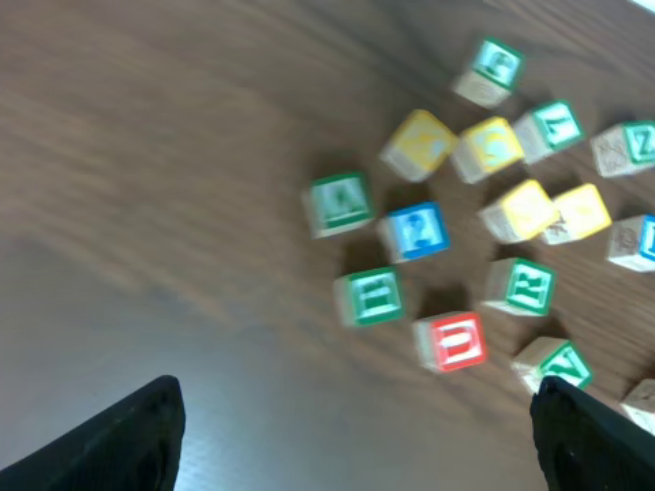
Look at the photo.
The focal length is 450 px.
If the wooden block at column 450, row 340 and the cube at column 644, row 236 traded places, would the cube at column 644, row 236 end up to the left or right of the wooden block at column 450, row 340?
left
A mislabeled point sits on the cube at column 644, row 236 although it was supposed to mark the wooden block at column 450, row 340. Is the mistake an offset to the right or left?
right
